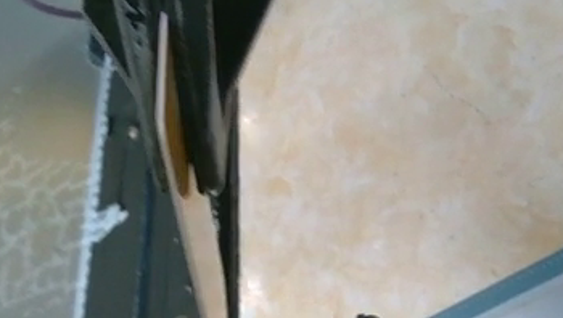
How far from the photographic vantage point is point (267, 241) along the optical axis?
40.9 cm

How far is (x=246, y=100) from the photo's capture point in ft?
1.559

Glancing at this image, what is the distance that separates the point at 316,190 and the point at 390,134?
53mm

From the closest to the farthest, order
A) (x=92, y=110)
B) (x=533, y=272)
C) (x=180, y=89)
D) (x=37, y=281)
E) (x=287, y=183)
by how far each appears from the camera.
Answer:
(x=180, y=89) < (x=533, y=272) < (x=287, y=183) < (x=37, y=281) < (x=92, y=110)

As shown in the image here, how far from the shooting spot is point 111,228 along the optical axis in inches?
19.45

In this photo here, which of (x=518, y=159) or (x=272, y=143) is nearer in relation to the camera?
(x=518, y=159)

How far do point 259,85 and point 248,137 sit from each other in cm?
3.8

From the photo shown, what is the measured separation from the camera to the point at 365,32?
43.3 cm

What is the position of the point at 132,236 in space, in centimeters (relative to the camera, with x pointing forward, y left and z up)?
(47.6, 10.2, -5.4)

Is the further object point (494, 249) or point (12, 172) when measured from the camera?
point (12, 172)

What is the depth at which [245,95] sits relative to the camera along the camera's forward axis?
18.85 inches

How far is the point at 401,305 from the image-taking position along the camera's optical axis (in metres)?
0.336

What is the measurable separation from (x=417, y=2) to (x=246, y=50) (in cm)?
27.0

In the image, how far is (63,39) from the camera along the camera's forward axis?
0.661m

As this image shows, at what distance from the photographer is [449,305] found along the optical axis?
32.2cm

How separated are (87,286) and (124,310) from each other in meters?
0.048

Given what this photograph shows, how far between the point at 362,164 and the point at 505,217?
3.64 inches

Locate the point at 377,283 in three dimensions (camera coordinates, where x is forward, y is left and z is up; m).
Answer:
(0.351, -0.049, -0.064)

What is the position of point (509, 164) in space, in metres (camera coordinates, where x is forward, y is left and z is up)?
(0.336, -0.110, -0.003)

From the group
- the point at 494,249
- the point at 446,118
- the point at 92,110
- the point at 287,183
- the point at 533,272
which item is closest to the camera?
the point at 533,272

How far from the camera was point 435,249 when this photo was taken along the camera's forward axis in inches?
13.36

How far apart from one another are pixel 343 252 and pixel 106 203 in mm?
213

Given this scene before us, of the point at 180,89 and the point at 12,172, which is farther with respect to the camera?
the point at 12,172
